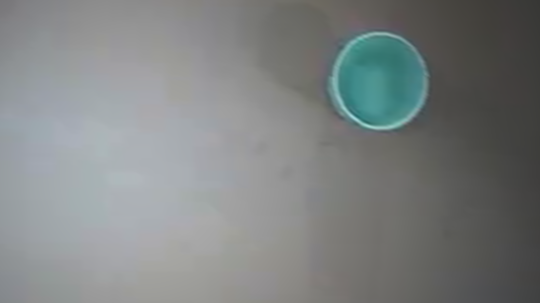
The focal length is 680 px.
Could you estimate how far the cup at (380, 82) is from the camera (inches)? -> 23.6 in
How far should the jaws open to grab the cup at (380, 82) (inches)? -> 3.3 in
